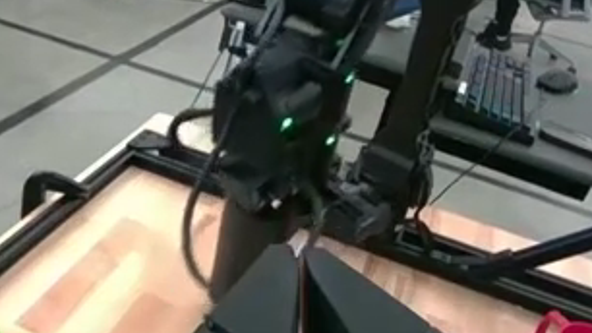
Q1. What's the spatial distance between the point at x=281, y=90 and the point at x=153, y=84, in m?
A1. approximately 2.94m

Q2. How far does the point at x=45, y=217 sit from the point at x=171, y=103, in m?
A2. approximately 2.40m

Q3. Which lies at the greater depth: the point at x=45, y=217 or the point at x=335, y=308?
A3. the point at x=45, y=217

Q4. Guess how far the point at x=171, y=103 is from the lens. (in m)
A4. approximately 3.12m

